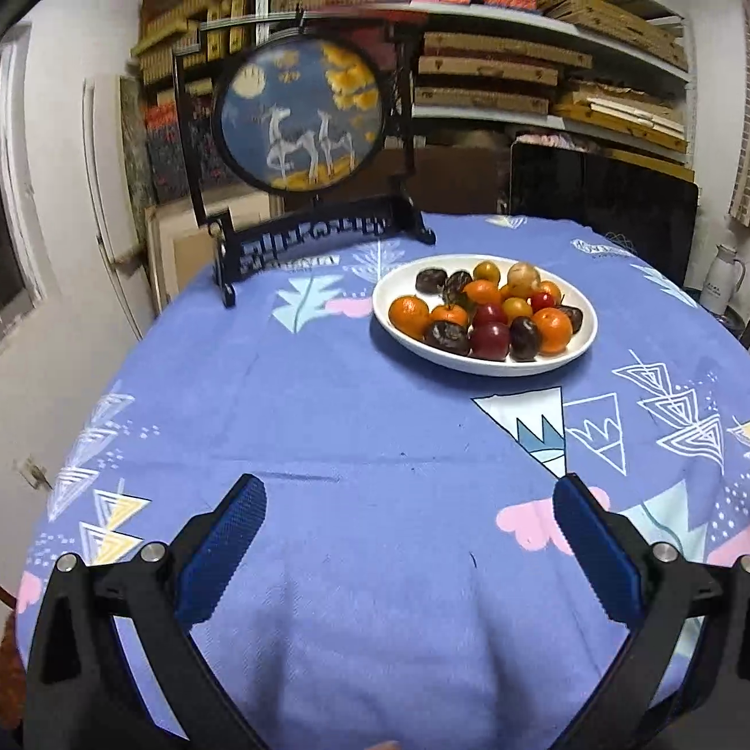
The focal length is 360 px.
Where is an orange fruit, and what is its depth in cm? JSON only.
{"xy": [408, 313], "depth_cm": 33.0}
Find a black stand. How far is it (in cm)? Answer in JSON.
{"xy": [242, 251], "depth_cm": 50.8}
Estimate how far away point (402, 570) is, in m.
0.194
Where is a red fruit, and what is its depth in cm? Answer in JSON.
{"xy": [492, 337], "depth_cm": 31.8}
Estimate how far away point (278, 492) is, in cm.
23.7
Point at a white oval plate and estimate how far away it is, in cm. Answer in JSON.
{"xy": [396, 282], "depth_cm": 43.6}
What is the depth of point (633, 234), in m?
1.239
